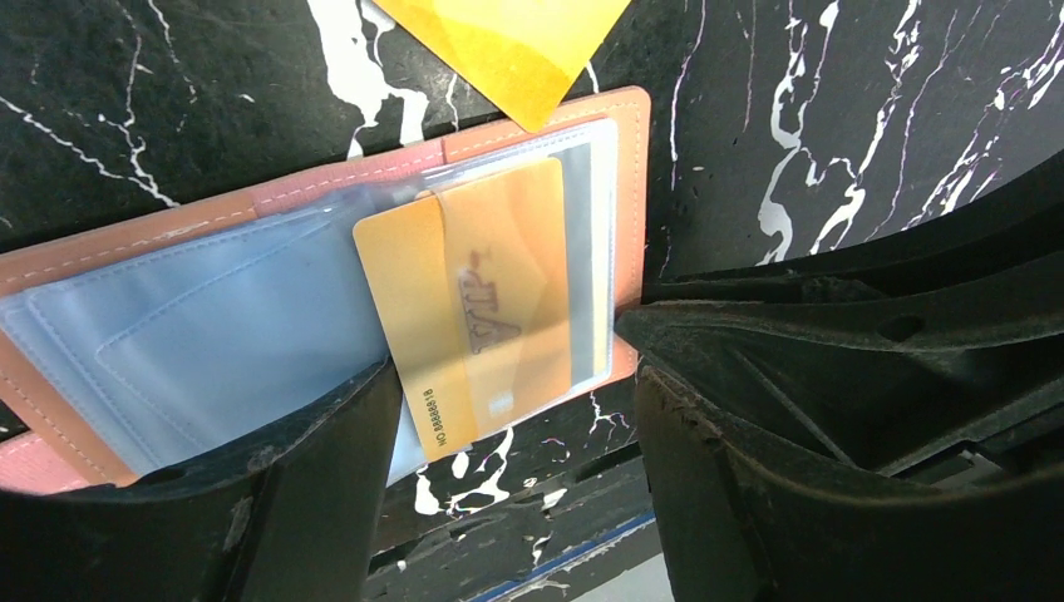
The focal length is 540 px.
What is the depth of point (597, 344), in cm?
18.2
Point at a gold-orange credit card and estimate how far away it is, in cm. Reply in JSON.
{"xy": [459, 251], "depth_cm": 13.7}
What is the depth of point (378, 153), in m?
0.12
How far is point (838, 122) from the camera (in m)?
0.19
